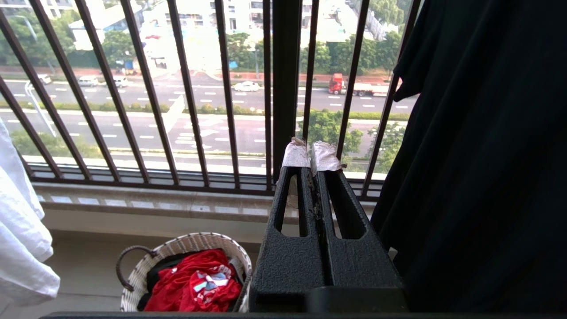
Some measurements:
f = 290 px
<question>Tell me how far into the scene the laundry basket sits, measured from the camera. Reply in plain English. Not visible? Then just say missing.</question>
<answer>The camera sees the laundry basket at a depth of 38.8 inches.</answer>
